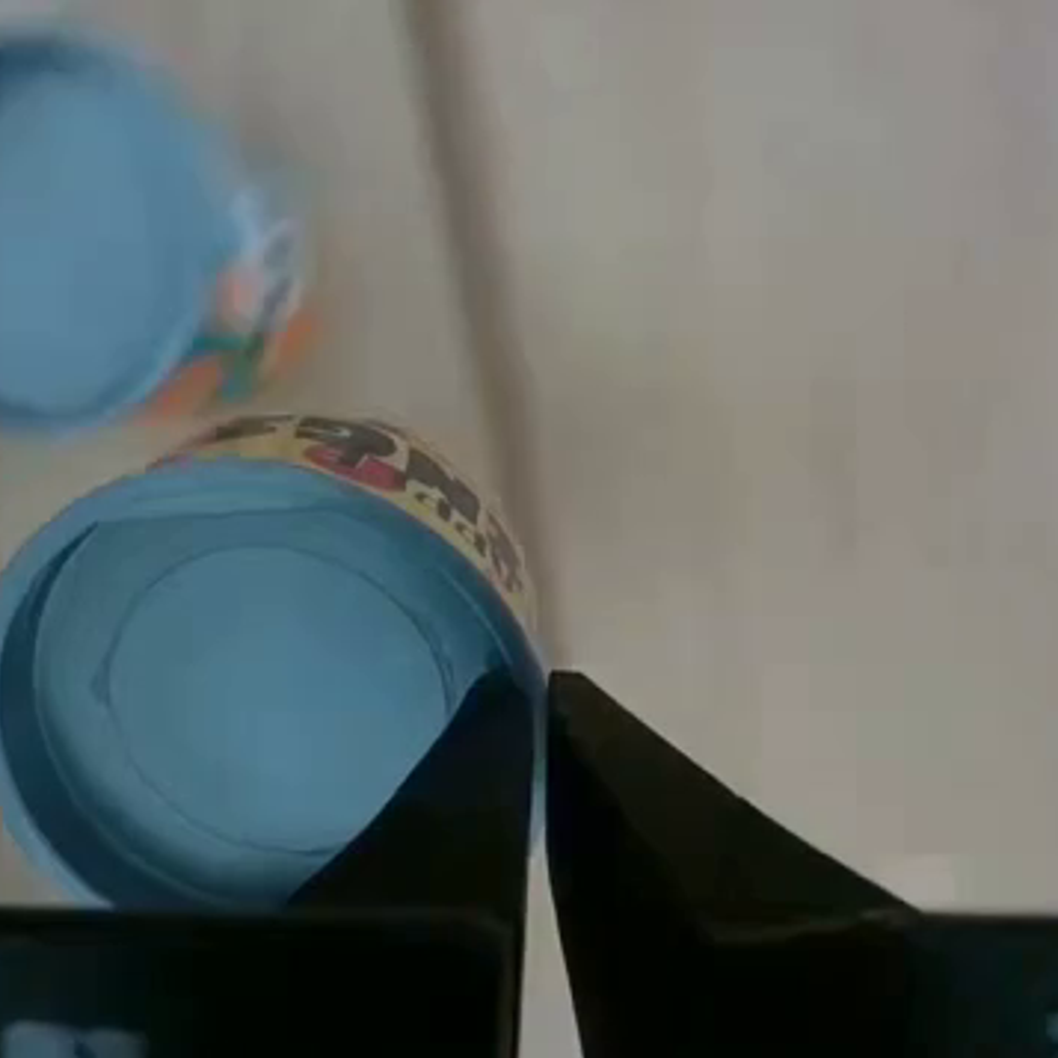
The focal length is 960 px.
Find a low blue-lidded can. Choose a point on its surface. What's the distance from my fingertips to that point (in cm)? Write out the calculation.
Where the fingertips would meet: at (527, 712), depth ≈ 11.0 cm
Low blue-lidded can: at (256, 611), depth ≈ 11.6 cm
Forward = object depth - fingertip depth = 11.6 - 11.0 = 0.6 cm
Right of the fingertips ≈ -3.2 cm
Down from the fingertips ≈ -1.1 cm
Distance = sqrt(forward^2 + right^2 + down^2) = sqrt(0.6^2 + (-3.2)^2 + (-1.1)^2) = 3.4 cm
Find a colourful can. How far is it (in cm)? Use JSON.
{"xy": [78, 241], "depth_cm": 15.5}
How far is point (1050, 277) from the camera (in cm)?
22.3
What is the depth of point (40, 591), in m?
0.111
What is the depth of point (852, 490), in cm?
23.7
